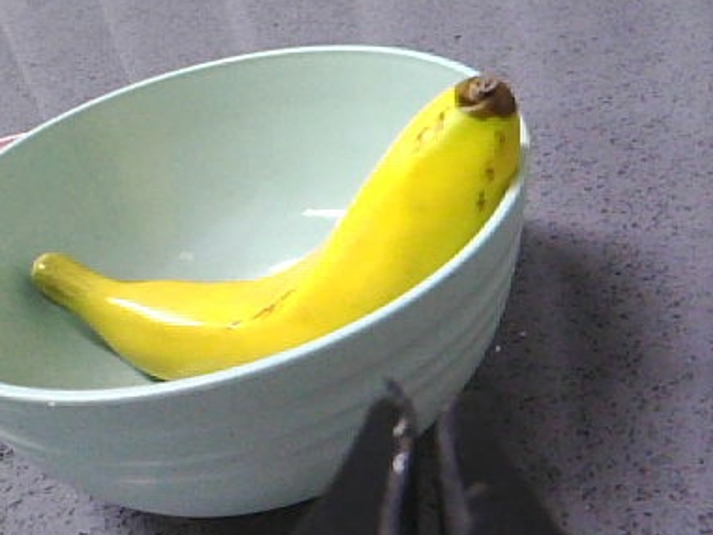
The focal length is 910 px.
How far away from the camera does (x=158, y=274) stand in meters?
0.37

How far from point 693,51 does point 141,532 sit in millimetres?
390

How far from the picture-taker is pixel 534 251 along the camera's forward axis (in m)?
0.39

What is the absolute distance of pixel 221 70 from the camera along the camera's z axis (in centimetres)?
37.3

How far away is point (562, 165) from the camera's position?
43.9cm

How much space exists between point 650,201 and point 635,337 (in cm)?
9.2

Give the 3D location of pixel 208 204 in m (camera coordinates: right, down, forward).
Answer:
(-0.061, -0.026, 0.385)

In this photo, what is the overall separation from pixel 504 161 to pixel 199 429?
106mm

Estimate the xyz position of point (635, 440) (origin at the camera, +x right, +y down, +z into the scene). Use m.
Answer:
(0.090, 0.056, 0.295)

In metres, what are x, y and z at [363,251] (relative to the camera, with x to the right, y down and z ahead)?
(0.002, -0.005, 0.280)

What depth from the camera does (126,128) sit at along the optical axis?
0.37 m

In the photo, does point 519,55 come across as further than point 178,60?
No

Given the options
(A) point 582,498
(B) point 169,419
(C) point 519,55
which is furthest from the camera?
(C) point 519,55

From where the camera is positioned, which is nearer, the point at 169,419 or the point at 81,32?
the point at 169,419

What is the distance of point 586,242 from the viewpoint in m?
0.39

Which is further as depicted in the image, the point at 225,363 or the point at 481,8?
the point at 481,8

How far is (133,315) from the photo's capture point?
32.7cm

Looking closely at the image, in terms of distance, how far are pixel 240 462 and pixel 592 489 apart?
11.4 cm

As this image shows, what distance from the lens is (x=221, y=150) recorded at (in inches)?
15.07

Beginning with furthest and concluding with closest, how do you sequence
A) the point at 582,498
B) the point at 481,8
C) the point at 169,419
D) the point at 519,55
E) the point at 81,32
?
1. the point at 81,32
2. the point at 481,8
3. the point at 519,55
4. the point at 582,498
5. the point at 169,419

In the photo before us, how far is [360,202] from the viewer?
28.3 centimetres

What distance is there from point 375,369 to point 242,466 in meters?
0.04

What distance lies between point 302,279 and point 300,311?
0.01m
